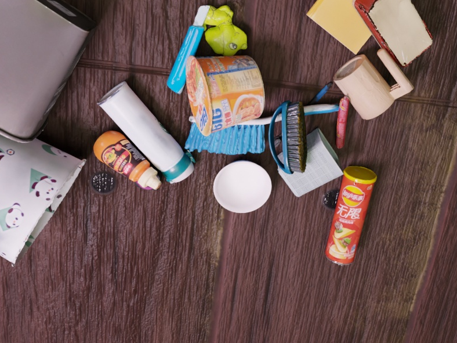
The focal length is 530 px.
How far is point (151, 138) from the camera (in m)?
1.02
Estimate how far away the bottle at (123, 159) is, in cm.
104.7
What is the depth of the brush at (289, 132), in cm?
103.3
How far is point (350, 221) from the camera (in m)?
1.14
